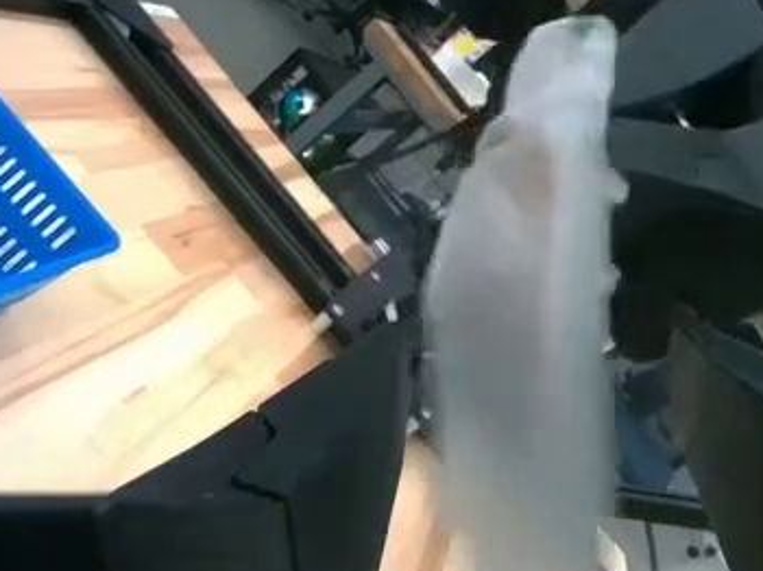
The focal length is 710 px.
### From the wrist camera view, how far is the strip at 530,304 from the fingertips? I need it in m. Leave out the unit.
0.03

